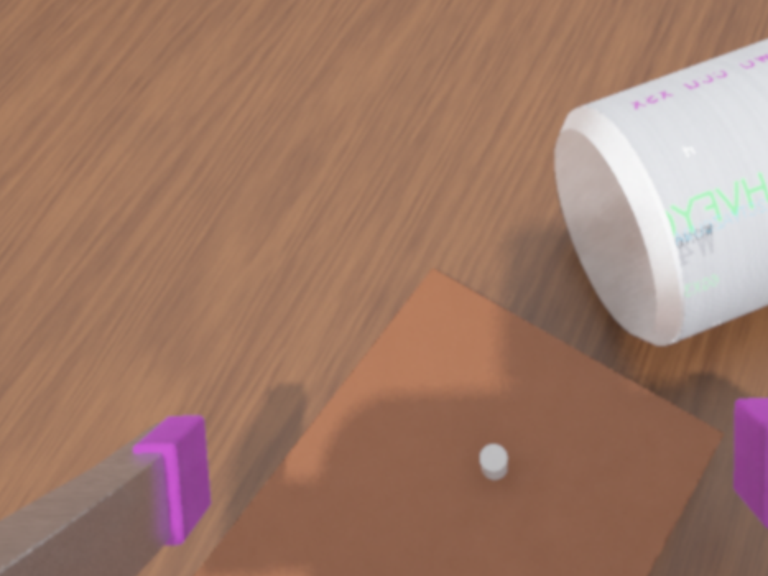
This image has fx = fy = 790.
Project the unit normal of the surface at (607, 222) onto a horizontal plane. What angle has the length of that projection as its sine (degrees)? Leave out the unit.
90
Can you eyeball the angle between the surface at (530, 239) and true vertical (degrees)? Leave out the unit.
90
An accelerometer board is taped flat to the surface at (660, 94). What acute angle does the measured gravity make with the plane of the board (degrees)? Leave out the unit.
63
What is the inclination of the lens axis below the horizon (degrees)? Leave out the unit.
60
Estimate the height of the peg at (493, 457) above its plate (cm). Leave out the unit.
0.8
